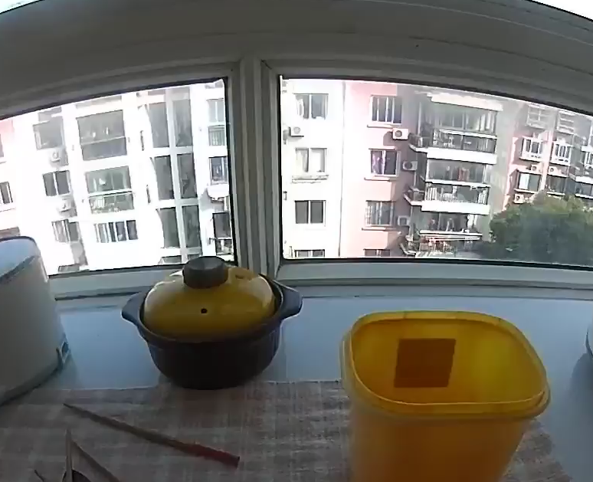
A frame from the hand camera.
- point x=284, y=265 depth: 28.5 in.
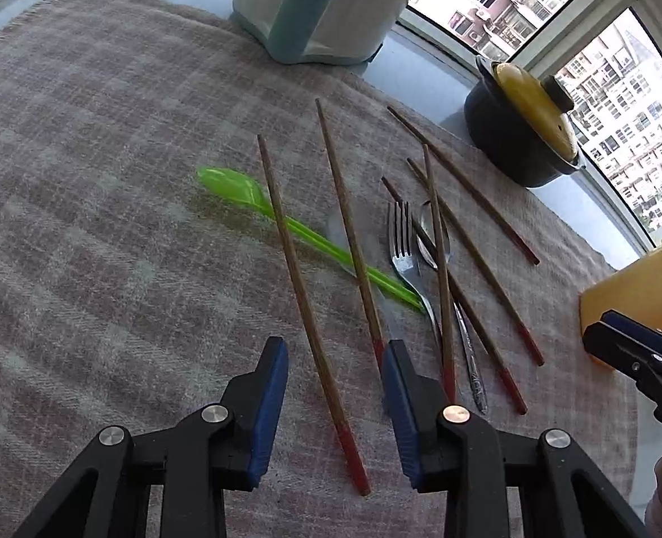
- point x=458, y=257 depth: 10.6 in.
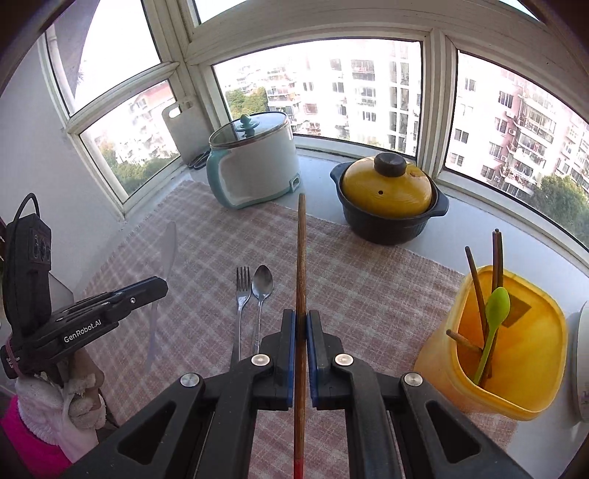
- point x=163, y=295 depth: 7.0 in.
